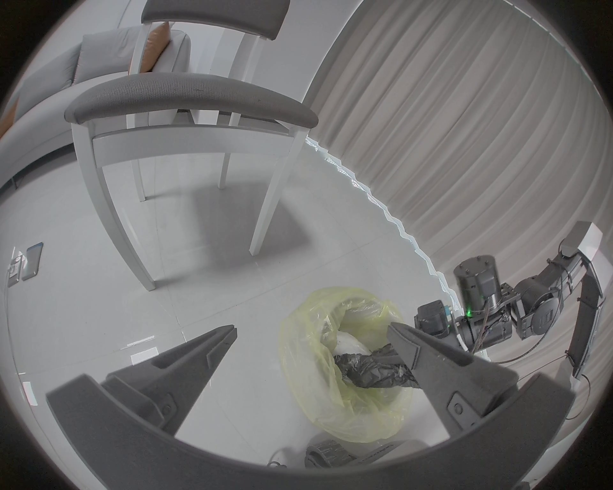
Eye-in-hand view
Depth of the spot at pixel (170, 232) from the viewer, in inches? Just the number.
17.6

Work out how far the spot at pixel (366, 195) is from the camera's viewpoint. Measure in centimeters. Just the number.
138.6

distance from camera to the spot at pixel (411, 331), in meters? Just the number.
0.071

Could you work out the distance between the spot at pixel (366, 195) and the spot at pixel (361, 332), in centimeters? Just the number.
128.8

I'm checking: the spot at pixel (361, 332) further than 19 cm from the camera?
yep

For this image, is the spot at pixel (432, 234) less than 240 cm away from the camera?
yep

